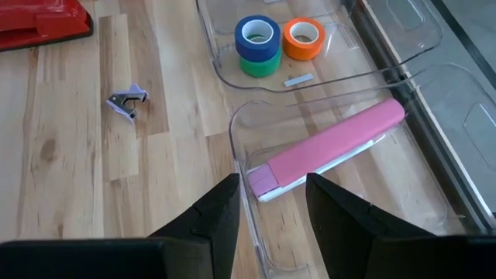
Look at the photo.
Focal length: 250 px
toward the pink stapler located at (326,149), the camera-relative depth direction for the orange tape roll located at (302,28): closer
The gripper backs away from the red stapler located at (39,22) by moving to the right.
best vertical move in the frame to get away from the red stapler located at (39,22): down
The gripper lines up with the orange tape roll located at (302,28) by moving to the right.
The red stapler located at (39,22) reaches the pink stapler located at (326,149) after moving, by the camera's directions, 375 mm to the right, 176 mm down and 99 mm back.
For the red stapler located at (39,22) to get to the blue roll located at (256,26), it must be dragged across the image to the right.
